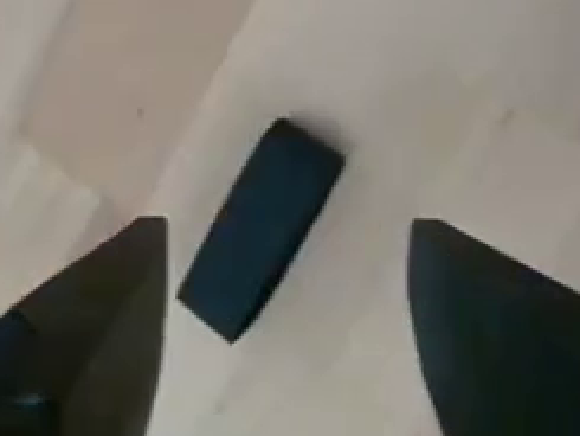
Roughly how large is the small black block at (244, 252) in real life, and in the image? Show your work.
Actual size ≈ 5.8 cm
Endpoints: (205, 322), (312, 135)
Size in the image = sqrt((312 - 205)^2 + (322 - 135)^2) = 215 px
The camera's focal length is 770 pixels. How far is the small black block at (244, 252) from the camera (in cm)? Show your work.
Distance from the camera = focal length * actual size / size in the image = 770 * 5.8 / 215 = 20.8 cm
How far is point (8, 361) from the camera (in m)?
0.066
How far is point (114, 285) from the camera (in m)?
0.089
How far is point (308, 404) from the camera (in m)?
0.209
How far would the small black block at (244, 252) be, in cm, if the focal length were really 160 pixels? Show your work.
Distance from the camera = focal length * actual size / size in the image = 160 * 5.8 / 215 = 4.3 cm
